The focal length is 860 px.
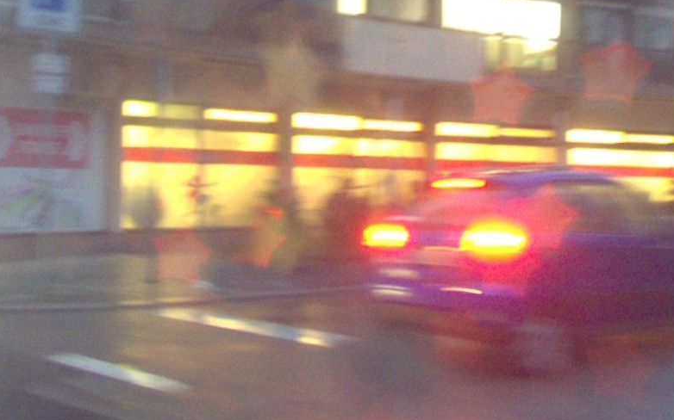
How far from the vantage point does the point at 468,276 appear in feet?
20.6

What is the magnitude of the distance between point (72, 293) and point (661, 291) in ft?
23.7

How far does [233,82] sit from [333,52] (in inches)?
85.6

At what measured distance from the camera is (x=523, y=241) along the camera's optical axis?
6.11m

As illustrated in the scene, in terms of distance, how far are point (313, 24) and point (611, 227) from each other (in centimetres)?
1096

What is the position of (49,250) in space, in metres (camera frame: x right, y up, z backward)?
(-4.99, -0.70, -14.55)

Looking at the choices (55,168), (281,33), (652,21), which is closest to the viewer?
(55,168)

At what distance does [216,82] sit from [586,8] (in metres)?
10.4

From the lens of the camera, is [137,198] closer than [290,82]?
Yes

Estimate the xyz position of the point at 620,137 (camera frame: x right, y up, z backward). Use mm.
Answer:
(7204, 1835, -22952)

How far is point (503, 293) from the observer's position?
6.06 meters

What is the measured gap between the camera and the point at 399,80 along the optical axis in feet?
57.2

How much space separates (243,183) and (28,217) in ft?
15.6

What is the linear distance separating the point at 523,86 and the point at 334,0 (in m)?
4.97

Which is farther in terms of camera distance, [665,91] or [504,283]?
[665,91]

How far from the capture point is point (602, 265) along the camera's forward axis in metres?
6.59

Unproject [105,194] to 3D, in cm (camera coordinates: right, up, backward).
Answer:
(-427, 26, -1549)

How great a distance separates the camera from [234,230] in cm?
1742

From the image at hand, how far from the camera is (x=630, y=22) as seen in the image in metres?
22.8

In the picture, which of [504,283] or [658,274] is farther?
[658,274]

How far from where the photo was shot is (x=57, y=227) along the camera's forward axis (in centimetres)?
1479

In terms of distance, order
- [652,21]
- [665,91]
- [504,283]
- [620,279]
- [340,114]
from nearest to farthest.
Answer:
[504,283] < [620,279] < [340,114] < [665,91] < [652,21]

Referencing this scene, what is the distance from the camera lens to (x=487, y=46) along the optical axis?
18732 millimetres
